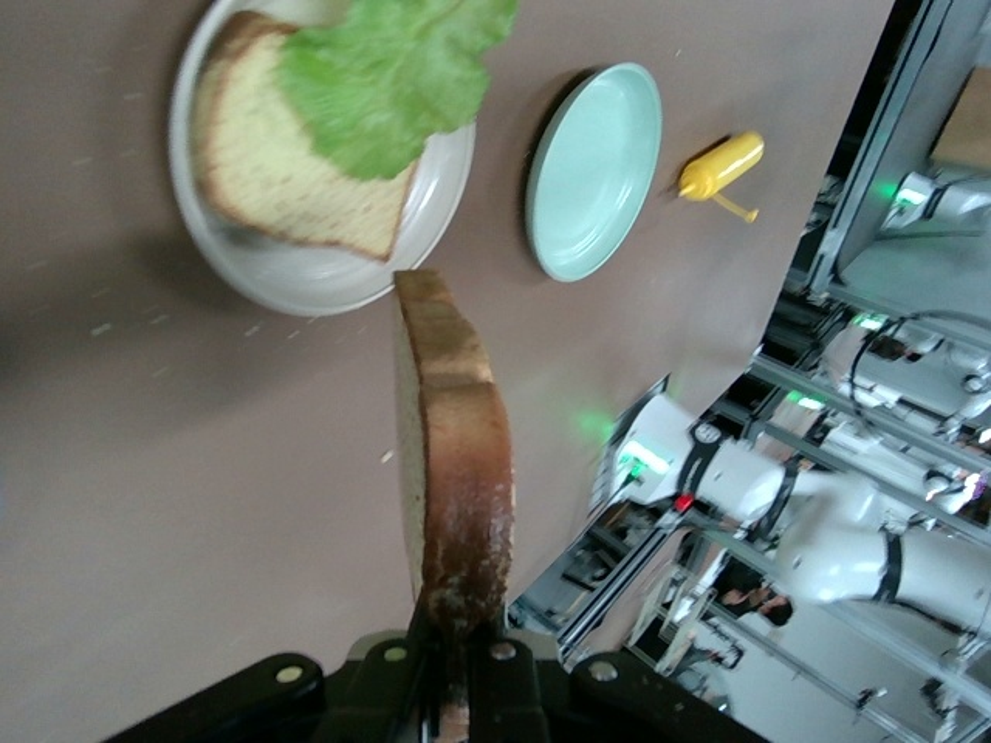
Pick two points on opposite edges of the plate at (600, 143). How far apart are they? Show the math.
Physical span ≈ 20.2 cm
Edges: (559, 278), (624, 63)
Apparent span = sqrt((624 - 559)^2 + (278 - 63)^2) = 225 px
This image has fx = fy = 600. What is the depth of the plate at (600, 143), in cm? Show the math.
Depth = focal length * physical span / apparent span = 600 * 20.2 / 225 = 53.9 cm
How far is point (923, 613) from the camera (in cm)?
83.8
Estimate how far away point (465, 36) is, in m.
0.363
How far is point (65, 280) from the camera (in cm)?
29.2
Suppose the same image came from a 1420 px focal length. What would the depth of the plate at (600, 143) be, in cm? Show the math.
Depth = focal length * physical span / apparent span = 1420 * 20.2 / 225 = 127.5 cm
